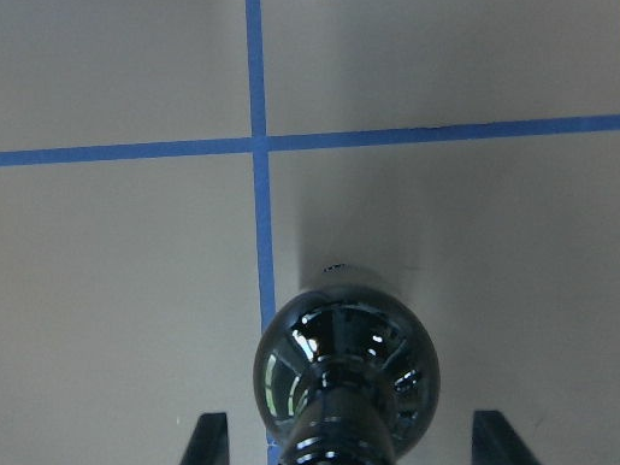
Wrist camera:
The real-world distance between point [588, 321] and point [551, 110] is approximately 5 in.
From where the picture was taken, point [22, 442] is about 15 in away.
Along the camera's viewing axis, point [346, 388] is 6 in out.
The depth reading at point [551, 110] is 14 in.
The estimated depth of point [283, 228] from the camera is 14 in.
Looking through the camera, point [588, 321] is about 14 in away.
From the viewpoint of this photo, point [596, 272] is 14 in away.
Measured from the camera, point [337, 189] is 14 in away.
